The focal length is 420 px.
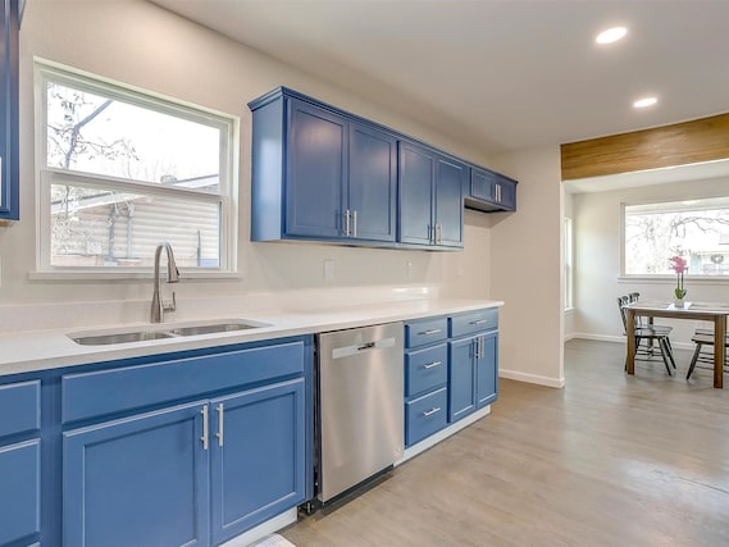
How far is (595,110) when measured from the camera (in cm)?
348

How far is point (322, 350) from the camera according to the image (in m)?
2.06

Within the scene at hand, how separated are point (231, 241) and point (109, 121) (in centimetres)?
84

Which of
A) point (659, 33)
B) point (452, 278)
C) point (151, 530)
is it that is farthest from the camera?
point (452, 278)

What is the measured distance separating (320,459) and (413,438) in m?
0.78

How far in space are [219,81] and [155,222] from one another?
888mm

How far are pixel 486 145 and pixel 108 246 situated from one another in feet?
12.3

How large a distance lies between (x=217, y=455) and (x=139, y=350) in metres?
0.55

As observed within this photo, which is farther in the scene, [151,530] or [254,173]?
[254,173]

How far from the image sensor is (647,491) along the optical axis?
2.31 m

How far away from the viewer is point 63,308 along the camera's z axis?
182 centimetres

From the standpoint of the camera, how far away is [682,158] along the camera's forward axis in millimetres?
3762

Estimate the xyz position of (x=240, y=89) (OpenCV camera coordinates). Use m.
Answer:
(-0.74, -1.09, 2.48)

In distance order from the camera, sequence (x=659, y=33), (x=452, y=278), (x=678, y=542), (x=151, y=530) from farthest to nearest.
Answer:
(x=452, y=278) → (x=659, y=33) → (x=678, y=542) → (x=151, y=530)

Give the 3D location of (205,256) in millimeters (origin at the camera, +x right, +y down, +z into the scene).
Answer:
(-913, -96, 2405)

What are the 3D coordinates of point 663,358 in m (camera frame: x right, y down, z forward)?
(3.62, 1.03, 5.13)

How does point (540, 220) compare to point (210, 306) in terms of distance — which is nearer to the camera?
point (210, 306)

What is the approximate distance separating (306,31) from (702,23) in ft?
7.02

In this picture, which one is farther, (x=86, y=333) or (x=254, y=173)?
(x=254, y=173)

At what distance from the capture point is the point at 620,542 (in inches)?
74.3

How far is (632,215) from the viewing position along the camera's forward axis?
6697 mm

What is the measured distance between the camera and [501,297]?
4762 millimetres

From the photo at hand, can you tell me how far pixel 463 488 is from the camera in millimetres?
2344
